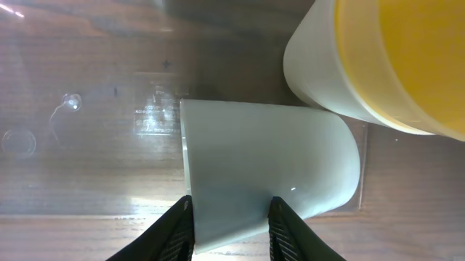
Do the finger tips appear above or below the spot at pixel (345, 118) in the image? In the image, the finger tips are below the spot at pixel (345, 118).
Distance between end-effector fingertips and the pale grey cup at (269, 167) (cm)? 2.6 centimeters away.
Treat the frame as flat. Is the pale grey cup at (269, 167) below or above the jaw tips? The pale grey cup at (269, 167) appears above the jaw tips in the frame.
